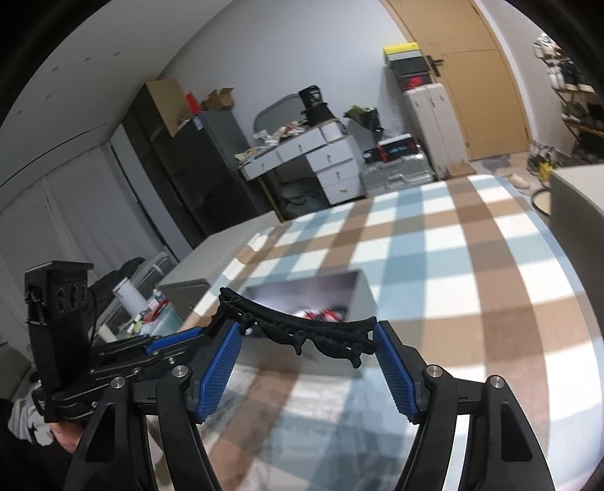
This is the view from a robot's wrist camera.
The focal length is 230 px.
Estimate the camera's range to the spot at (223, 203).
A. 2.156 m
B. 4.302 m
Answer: A.
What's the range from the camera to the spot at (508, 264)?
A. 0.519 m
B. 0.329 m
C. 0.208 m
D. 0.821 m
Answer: C.
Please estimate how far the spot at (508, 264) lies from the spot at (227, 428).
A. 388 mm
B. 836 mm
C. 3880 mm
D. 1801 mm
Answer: A.
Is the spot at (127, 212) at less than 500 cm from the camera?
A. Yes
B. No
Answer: A.
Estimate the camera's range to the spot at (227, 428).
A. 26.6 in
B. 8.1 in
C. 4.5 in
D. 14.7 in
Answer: B.
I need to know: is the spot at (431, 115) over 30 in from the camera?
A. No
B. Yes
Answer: B.
